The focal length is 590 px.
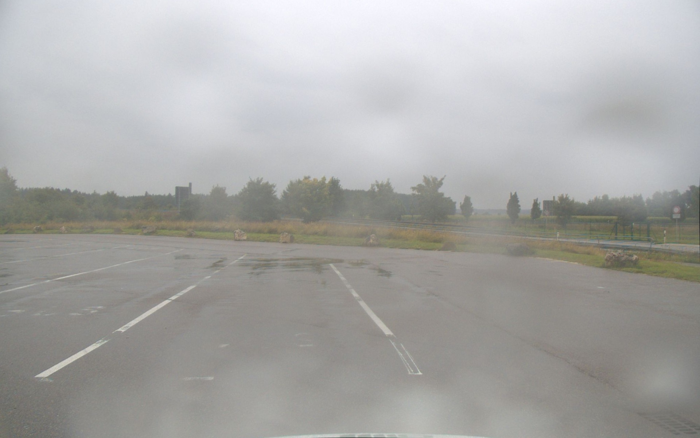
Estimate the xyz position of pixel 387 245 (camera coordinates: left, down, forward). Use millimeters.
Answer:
(-1725, 1521, 31582)

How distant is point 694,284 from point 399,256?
42.0 feet

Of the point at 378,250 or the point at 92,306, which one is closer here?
the point at 92,306

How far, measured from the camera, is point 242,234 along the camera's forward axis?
38.5m

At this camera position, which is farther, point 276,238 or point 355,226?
point 355,226

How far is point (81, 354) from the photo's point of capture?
651cm

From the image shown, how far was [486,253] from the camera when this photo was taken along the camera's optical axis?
83.2 feet

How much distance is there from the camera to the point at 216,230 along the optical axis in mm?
44901

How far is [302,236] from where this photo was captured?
3778cm

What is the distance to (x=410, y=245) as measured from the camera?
30750 millimetres

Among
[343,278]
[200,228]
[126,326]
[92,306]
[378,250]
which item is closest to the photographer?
[126,326]

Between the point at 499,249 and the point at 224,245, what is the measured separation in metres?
15.4

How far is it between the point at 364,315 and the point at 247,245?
80.6ft

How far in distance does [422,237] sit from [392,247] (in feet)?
9.70

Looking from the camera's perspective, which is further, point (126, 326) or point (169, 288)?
point (169, 288)

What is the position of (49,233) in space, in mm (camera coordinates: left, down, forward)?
(29564, 1683, 56830)

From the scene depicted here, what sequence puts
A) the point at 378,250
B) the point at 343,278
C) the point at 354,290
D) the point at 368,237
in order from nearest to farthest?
the point at 354,290 → the point at 343,278 → the point at 378,250 → the point at 368,237

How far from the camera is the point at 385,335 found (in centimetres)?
771

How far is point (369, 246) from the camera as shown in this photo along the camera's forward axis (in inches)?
1251

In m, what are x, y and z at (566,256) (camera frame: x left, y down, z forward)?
(-7.96, 1.49, 22.26)

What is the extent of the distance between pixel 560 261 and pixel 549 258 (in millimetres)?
1761

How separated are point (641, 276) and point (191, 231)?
33.3 meters

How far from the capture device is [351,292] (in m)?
12.6
